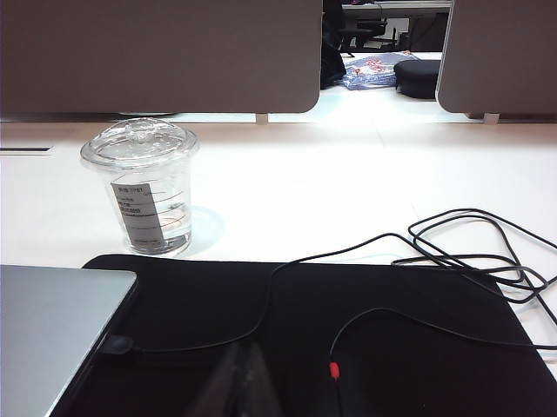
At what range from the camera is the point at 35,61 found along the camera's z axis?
2.201 feet

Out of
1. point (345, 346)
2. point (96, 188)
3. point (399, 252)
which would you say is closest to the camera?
point (345, 346)

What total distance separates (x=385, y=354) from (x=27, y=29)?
725 millimetres

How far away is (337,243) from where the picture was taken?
15.47 inches

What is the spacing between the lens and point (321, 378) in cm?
25.3

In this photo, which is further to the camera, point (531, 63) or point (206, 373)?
point (531, 63)

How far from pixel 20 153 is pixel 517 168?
0.723 m

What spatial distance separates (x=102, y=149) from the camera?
1.070 ft

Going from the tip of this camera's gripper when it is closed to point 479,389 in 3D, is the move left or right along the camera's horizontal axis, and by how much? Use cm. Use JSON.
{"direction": "right", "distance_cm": 12.9}

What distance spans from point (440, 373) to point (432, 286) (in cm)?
8.7

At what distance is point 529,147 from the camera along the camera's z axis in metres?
0.606

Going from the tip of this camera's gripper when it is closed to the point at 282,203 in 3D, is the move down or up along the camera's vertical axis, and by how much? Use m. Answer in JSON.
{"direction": "up", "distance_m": 0.041}

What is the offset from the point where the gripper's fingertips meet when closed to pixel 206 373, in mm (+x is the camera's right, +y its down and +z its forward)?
(-41, 71, 162)

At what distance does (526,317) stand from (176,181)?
301mm

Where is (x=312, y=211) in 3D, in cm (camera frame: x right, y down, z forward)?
(3.2, 0.5, 44.7)

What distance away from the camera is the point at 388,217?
17.10 inches

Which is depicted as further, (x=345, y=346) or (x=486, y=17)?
(x=486, y=17)

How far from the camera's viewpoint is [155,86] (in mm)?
685

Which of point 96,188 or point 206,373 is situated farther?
point 96,188

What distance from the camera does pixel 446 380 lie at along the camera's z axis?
25.0 cm

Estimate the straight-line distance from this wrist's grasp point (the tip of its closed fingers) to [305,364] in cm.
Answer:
18.1

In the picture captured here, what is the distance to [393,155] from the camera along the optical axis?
22.92 inches

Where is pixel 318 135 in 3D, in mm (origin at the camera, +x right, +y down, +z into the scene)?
(58, -119, 660)

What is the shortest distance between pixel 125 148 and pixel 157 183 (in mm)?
39

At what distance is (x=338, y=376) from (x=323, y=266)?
11.7cm

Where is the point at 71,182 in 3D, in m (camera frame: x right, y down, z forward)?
(-0.277, -0.032, 0.520)

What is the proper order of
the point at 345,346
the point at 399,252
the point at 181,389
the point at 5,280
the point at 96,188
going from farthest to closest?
the point at 96,188 > the point at 399,252 > the point at 5,280 > the point at 345,346 > the point at 181,389
